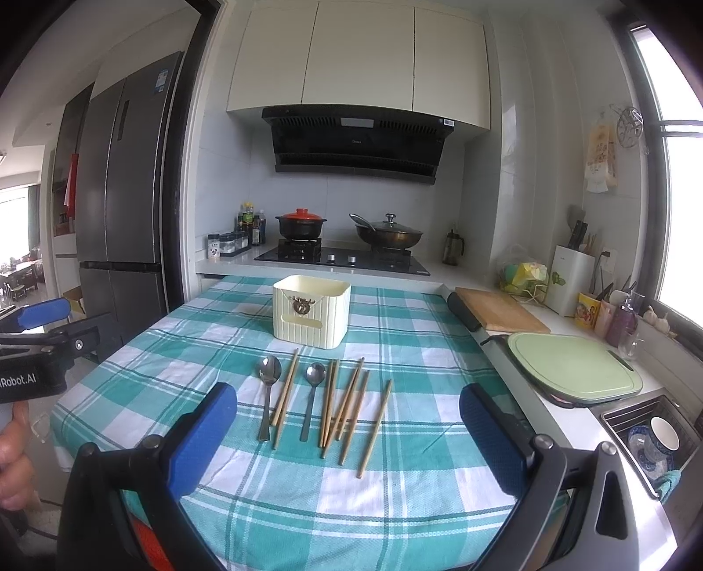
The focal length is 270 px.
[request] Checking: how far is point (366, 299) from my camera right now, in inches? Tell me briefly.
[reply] It's about 36.1 in away.
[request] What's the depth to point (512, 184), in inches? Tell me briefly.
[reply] It's roughly 36.0 in from the lens.
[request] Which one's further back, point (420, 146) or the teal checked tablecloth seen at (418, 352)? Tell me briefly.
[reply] Point (420, 146), I'd say.
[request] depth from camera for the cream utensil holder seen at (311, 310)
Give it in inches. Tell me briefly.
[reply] 22.5 in, roughly.
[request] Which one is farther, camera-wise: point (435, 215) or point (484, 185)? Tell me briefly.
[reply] The farther one is point (435, 215).
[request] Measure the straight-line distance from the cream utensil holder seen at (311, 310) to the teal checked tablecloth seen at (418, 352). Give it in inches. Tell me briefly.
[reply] Straight line: 10.4 in.
